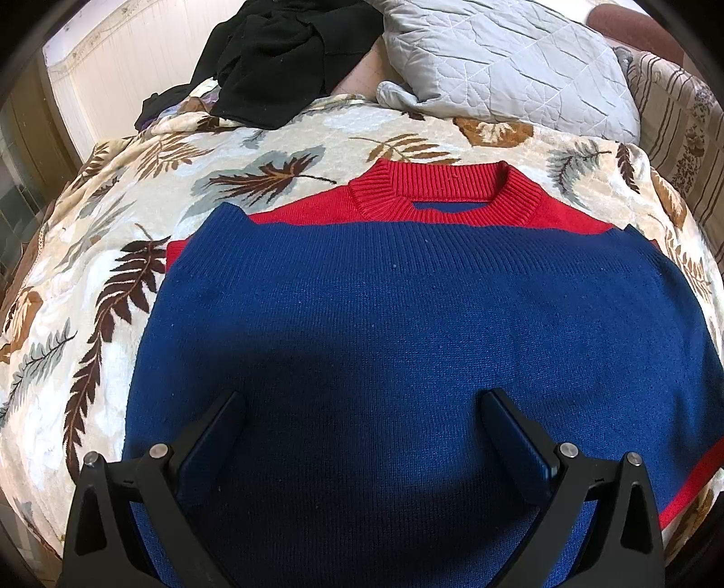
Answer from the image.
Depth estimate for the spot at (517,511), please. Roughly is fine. 7 cm
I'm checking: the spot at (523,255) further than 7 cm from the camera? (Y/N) Y
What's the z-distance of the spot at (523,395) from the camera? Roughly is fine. 10 cm
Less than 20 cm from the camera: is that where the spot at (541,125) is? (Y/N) N
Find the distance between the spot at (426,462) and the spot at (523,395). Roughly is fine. 5 cm
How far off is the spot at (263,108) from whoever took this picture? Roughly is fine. 33 cm
